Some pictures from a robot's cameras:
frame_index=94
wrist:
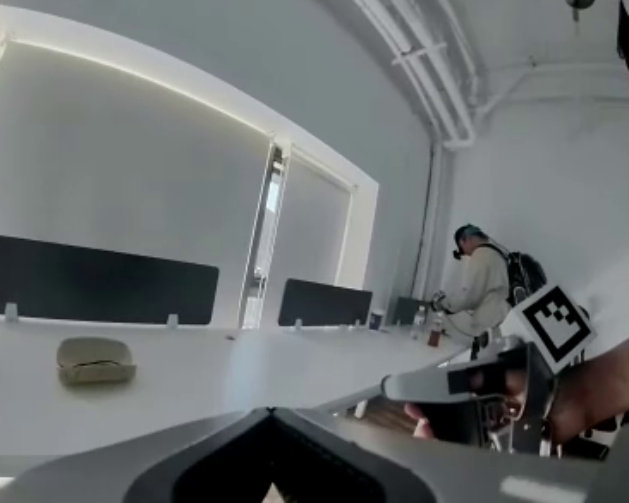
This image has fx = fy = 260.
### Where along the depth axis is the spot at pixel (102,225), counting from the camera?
About 31.9 inches.

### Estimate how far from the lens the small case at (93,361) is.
About 15.8 inches.

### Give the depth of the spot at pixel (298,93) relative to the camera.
About 55.2 inches.

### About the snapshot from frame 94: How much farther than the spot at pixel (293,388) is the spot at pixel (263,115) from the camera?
About 26.4 inches.

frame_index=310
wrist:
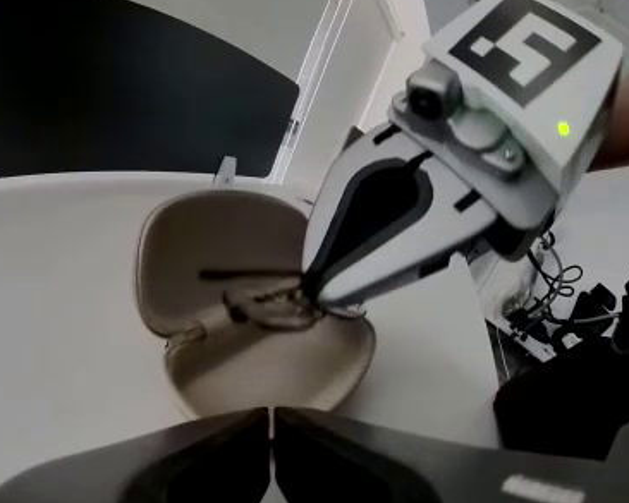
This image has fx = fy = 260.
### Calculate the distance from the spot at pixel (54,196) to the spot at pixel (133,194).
About 4.3 inches.

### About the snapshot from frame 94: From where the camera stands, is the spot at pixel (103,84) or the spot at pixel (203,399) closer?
The spot at pixel (203,399).

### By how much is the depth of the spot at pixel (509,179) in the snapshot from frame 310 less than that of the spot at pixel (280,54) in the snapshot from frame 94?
47.2 inches.

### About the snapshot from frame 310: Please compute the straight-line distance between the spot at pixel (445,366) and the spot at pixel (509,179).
About 9.8 inches.

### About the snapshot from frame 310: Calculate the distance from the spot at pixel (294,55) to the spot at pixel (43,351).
About 40.7 inches.

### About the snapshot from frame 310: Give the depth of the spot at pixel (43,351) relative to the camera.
About 3.7 inches.

